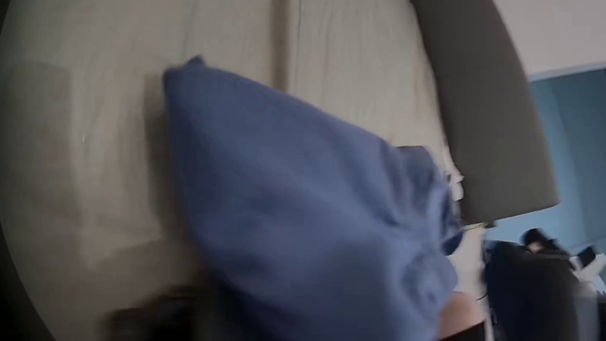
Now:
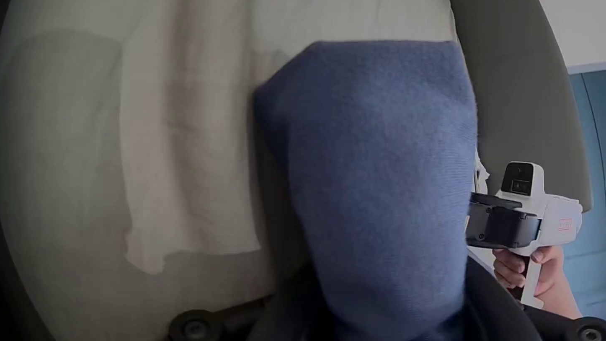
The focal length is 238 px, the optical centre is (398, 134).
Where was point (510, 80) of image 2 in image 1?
[474, 91]
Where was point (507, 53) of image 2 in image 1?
[471, 66]
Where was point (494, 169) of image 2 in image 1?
[467, 172]
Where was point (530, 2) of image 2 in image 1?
[492, 16]
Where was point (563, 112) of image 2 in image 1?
[526, 118]
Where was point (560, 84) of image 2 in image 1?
[522, 93]
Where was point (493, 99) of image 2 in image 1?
[459, 110]
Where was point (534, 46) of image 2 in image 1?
[496, 58]
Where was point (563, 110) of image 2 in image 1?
[525, 116]
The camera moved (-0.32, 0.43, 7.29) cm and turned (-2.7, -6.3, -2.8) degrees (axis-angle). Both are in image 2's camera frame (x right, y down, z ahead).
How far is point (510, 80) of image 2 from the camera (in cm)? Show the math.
Match in image 1: (474, 91)
Lens distortion: too large to triangulate
Estimated depth: about 98.2 cm
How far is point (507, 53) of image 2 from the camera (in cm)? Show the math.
Match in image 1: (471, 66)
Lens distortion: too large to triangulate
Estimated depth: about 101.0 cm
